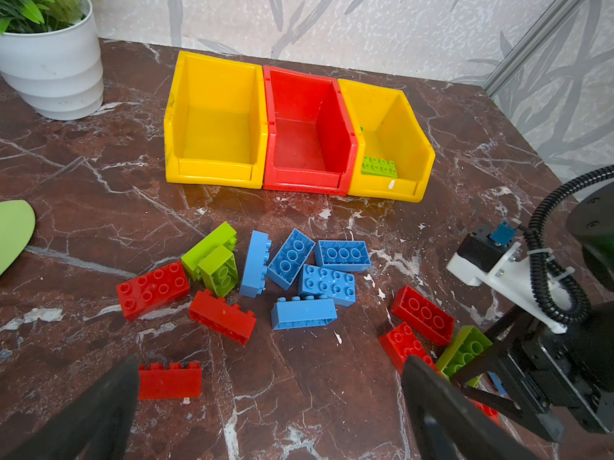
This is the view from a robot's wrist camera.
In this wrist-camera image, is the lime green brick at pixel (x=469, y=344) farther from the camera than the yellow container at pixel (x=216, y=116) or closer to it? closer
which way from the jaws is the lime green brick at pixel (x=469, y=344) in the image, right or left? right
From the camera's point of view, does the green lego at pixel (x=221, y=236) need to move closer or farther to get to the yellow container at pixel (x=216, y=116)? farther
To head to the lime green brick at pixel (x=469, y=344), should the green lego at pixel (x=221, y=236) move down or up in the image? down
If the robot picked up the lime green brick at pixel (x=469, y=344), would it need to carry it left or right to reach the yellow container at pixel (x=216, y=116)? left
